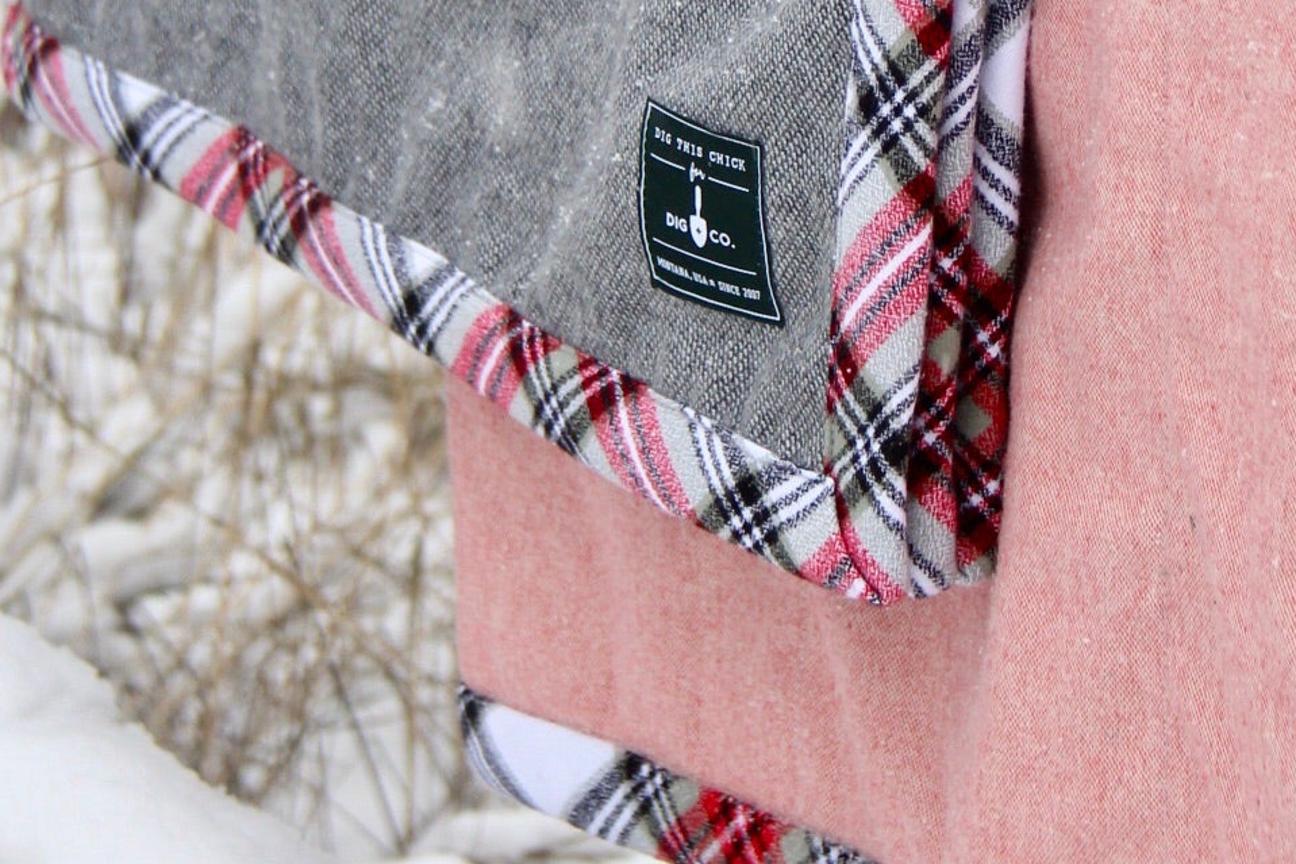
how far away is the green fabric label at x=704, y=215 from the camera in this shot -> 0.991 metres or so.
camera to point x=779, y=203 distance pls -> Point x=779, y=203 sits about 0.970 metres away.
i need the depth for point x=669, y=176 -> It's 0.998 metres away.
